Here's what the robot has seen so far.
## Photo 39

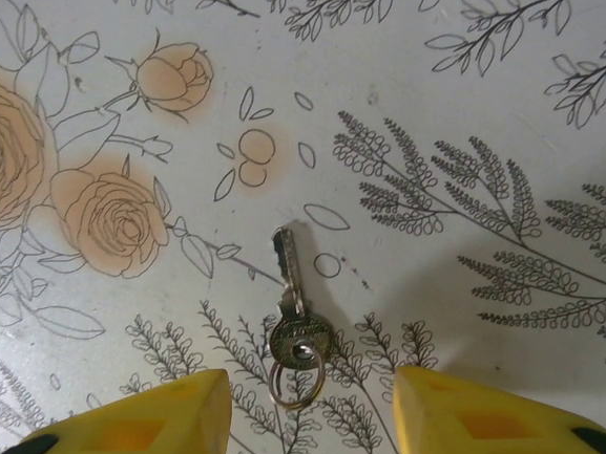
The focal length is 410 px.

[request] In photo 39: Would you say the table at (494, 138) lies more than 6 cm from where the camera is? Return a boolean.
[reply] True
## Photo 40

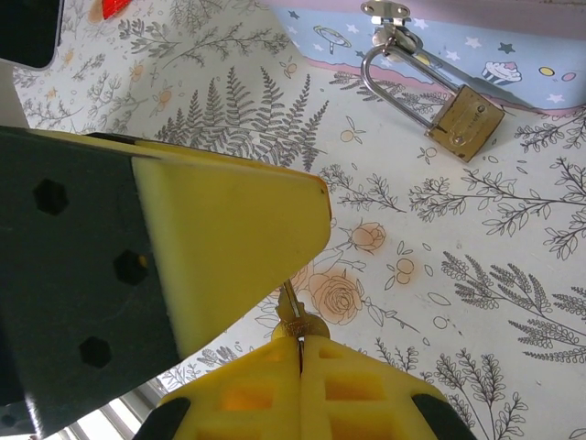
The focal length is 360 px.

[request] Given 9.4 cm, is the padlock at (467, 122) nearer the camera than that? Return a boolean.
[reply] False
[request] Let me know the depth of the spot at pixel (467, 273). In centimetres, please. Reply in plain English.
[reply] About 17.5 cm.
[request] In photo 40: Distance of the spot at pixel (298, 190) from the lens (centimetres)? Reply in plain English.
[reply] The spot at pixel (298, 190) sits about 7.4 cm away.
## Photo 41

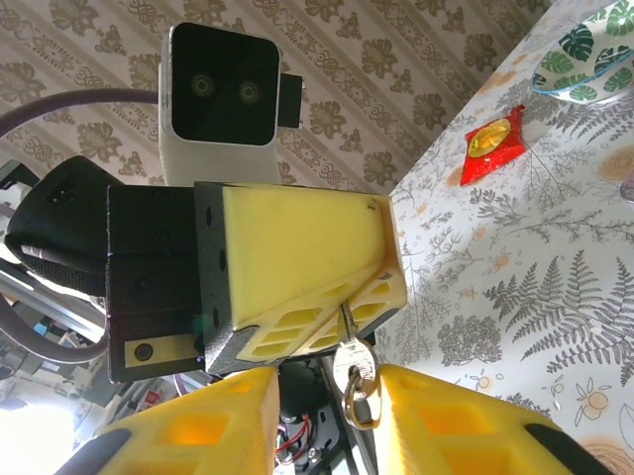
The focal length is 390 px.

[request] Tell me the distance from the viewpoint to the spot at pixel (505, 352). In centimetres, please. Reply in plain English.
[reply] 30.6 cm.
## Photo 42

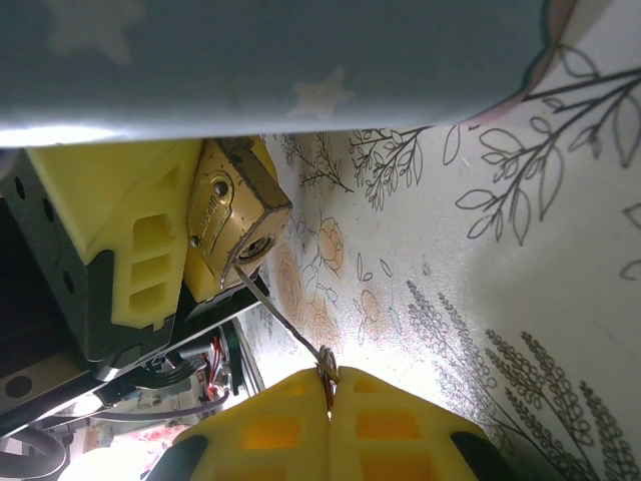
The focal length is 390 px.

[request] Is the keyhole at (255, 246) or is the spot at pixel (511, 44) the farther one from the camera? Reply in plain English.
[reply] the keyhole at (255, 246)
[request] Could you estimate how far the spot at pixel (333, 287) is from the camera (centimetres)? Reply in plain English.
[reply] Approximately 12.2 cm.
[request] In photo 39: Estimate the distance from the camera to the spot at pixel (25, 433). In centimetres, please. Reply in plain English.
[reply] Approximately 11.5 cm.
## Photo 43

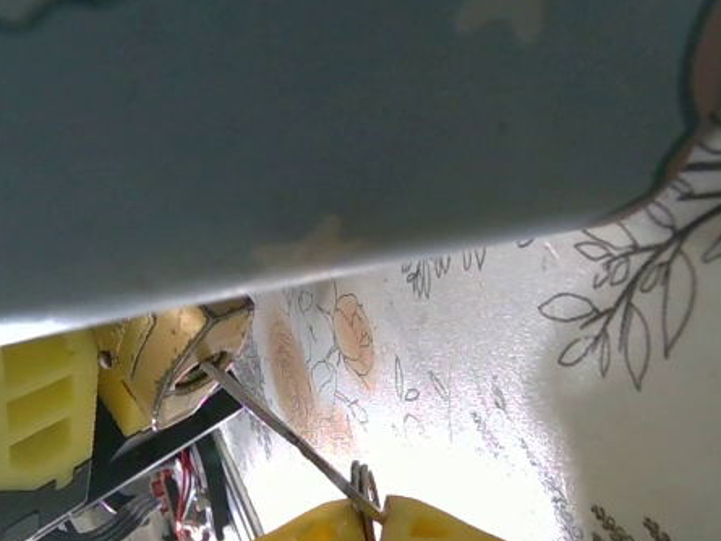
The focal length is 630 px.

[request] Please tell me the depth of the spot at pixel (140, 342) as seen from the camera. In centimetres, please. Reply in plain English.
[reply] Its depth is about 8.8 cm.
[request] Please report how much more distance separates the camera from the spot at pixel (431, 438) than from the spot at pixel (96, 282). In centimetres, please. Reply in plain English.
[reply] 6.1 cm behind.
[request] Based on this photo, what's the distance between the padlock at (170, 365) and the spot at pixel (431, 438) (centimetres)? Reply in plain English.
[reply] Roughly 4.1 cm.
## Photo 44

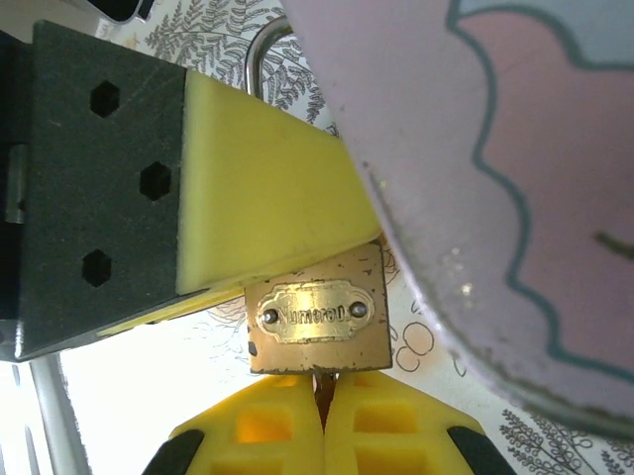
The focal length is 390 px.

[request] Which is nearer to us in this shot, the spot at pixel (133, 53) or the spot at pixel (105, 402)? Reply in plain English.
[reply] Closer: the spot at pixel (133, 53)
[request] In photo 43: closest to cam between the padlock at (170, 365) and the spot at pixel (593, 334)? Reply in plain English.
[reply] The spot at pixel (593, 334) sits closer.
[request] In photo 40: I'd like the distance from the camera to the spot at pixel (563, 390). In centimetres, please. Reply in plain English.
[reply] Roughly 14.8 cm.
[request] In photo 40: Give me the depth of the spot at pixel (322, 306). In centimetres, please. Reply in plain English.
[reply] It's 20.4 cm away.
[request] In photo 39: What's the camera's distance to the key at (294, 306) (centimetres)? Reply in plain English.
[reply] It's about 9.8 cm away.
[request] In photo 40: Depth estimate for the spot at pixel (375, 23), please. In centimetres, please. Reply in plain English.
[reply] 16.5 cm or so.
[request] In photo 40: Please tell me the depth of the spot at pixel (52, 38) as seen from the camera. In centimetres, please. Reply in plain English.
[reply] That's 11.1 cm.
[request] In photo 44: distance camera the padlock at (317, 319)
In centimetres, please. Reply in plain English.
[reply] Close to 7.6 cm.
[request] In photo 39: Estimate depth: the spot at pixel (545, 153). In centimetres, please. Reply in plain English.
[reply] About 8.6 cm.
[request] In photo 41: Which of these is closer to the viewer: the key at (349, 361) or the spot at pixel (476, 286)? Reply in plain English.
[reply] It's the key at (349, 361).
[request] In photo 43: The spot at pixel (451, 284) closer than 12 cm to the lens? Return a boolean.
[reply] True
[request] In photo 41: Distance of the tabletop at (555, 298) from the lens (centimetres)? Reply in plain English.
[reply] 30.1 cm, roughly.
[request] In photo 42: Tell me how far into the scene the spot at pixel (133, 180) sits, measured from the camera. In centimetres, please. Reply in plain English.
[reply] 8.0 cm from the camera.
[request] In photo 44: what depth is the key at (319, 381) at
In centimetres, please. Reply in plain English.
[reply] The depth is 8.0 cm.
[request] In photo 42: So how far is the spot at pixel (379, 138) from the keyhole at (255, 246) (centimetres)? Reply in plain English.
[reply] Roughly 3.6 cm in a straight line.
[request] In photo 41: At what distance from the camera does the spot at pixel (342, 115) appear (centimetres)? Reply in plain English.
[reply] Around 70.1 cm.
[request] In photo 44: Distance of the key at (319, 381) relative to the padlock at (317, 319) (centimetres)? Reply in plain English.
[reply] Roughly 1.4 cm in a straight line.
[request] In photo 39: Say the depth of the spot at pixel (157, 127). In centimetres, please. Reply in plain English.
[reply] Somewhere near 10.0 cm.
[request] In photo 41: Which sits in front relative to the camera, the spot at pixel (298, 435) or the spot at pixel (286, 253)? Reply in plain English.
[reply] The spot at pixel (286, 253), I think.
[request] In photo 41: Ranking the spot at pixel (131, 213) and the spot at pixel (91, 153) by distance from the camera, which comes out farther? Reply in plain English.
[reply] My answer is the spot at pixel (91, 153).
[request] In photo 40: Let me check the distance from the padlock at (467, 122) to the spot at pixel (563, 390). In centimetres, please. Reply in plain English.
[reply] Close to 12.5 cm.
